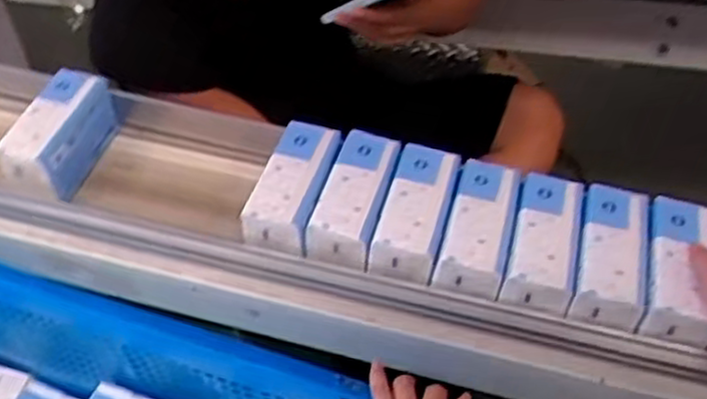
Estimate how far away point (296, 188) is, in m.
0.774
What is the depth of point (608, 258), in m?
0.737
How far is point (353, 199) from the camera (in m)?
0.776
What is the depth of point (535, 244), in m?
0.732
